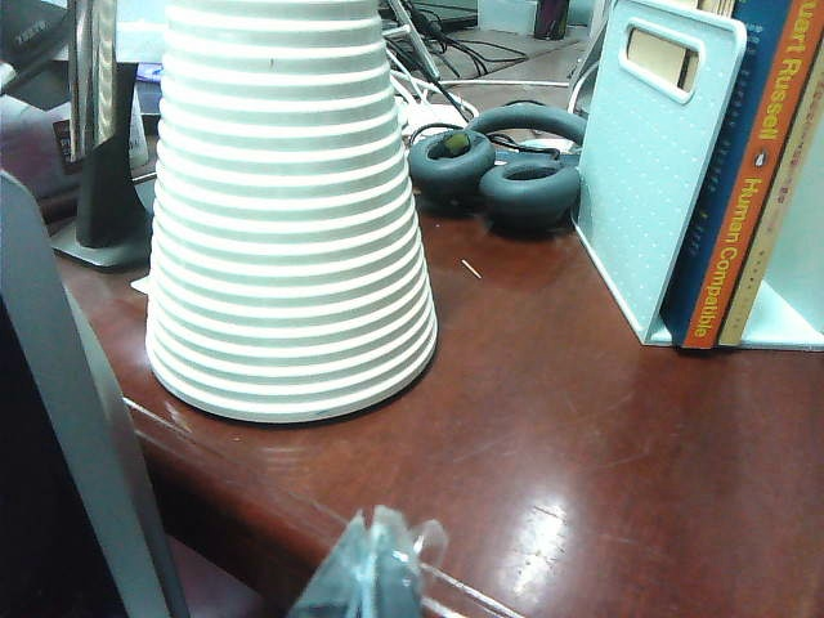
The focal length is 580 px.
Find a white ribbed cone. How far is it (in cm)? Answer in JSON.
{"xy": [290, 207], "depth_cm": 26.4}
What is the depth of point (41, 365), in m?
0.169
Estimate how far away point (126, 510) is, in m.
0.211
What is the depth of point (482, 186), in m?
0.502
